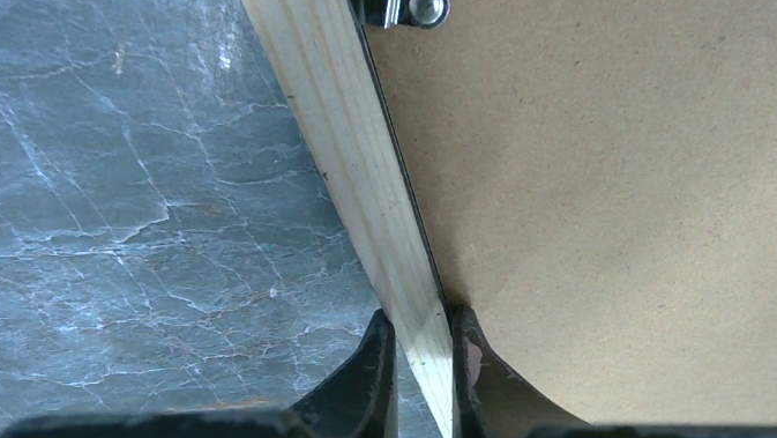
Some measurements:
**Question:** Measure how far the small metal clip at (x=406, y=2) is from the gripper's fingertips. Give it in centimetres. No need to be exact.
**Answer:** Approximately 9 centimetres.

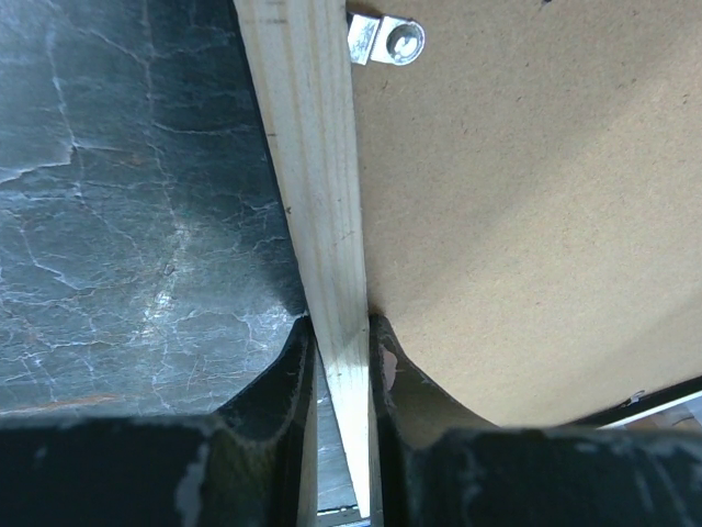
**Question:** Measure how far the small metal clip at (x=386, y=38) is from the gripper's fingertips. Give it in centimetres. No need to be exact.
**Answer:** Approximately 9 centimetres.

